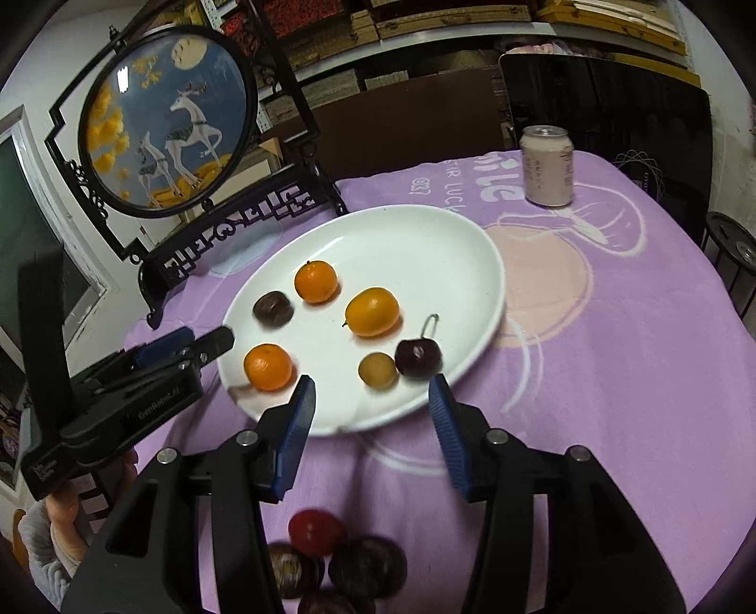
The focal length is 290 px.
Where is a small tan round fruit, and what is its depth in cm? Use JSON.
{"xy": [376, 370], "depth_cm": 18.1}
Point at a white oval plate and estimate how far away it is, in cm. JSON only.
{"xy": [434, 259], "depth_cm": 26.7}
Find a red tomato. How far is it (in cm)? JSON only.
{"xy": [316, 532], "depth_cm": 11.8}
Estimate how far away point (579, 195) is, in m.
0.276
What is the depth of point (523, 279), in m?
0.224
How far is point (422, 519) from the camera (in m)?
0.130
